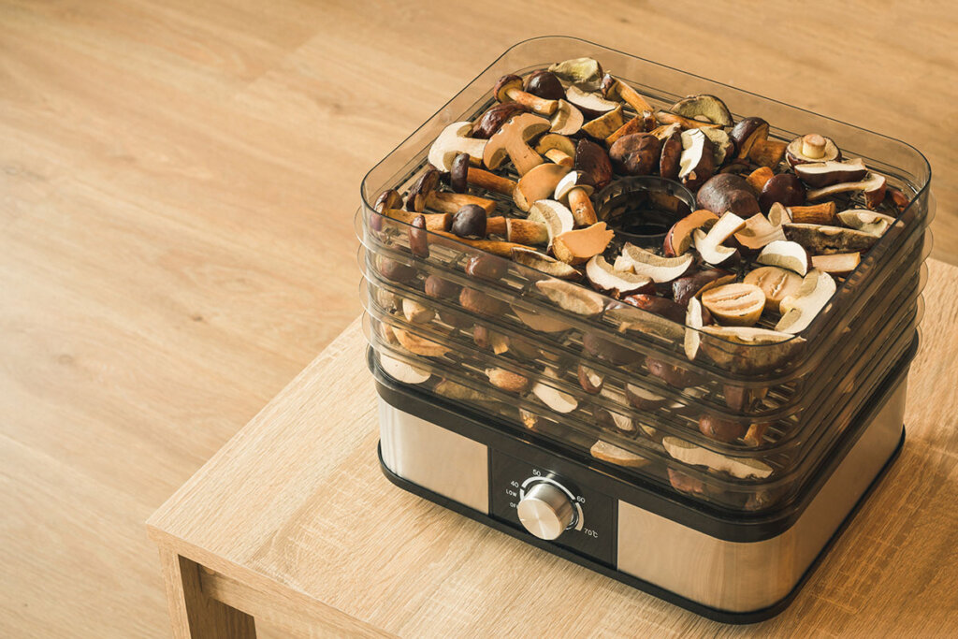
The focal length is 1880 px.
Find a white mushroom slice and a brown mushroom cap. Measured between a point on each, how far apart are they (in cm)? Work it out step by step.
White mushroom slice: pixel (716, 460), depth ≈ 116.9 cm
Brown mushroom cap: pixel (728, 196), depth ≈ 122.2 cm
Offset across the image ≈ 16.8 cm
Depth offset = 122.2 − 116.9 = 5.3 cm
Total distance = √(offset across the image² + depth offset²) = √(16.8² + 5.3²) = 17.6 cm
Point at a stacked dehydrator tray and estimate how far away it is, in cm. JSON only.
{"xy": [633, 383], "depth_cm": 116.3}
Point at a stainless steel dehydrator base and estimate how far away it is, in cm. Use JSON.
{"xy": [663, 534], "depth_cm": 122.8}
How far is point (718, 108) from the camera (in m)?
1.33
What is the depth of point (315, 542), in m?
1.33
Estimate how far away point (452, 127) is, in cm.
131.6
